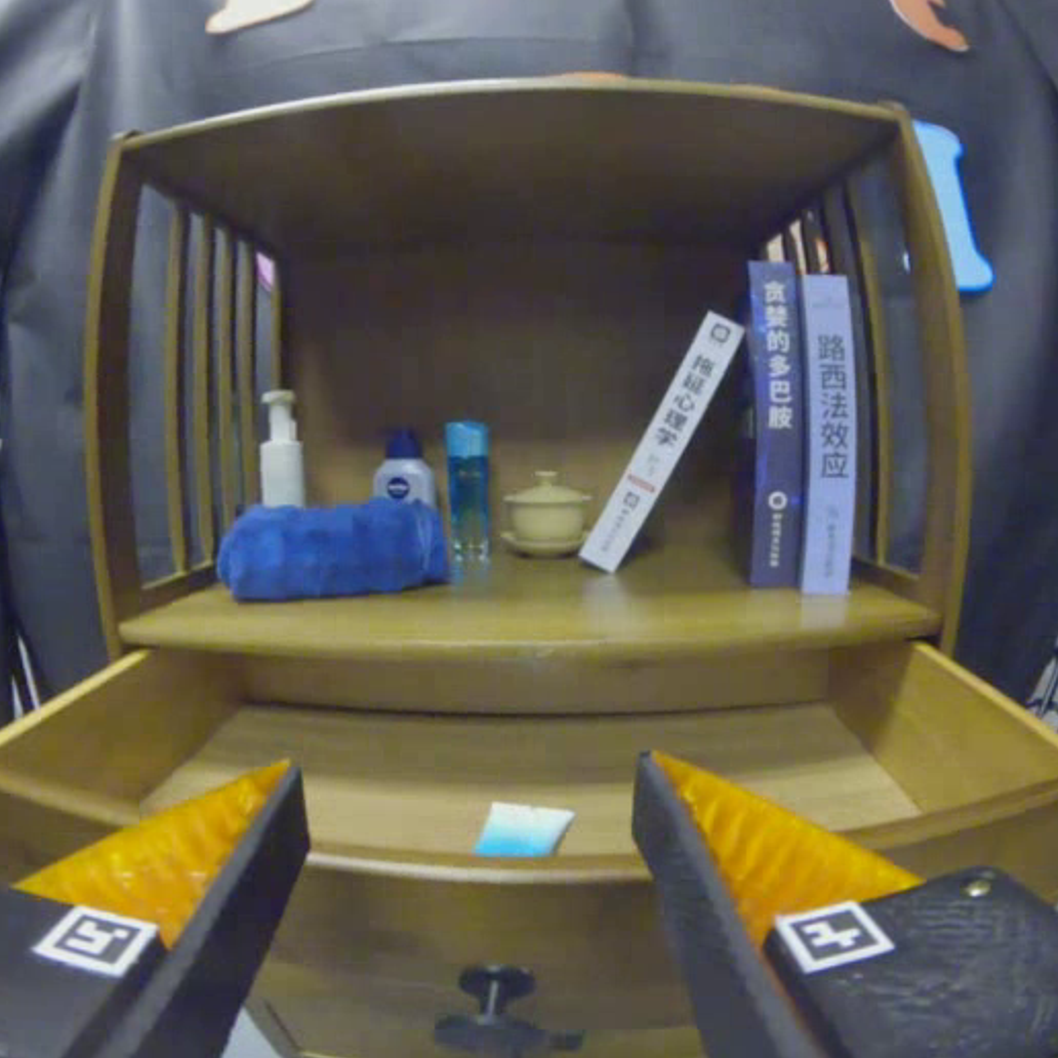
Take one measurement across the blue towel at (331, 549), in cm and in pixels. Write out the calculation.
Real size ≈ 16.9 cm
Edges: (219, 557), (444, 541)
Size in pixels = √((444 − 219)² + (557 − 541)²) = 226 px
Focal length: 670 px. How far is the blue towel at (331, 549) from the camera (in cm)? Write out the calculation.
Depth = focal length × real size ÷ size in pixels = 670 × 16.9 ÷ 226 = 50.1 cm
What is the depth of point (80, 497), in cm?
69.0
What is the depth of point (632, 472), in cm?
53.2
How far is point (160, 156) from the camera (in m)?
0.37
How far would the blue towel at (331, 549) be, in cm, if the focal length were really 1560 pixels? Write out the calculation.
Depth = focal length × real size ÷ size in pixels = 1560 × 16.9 ÷ 226 = 116.7 cm
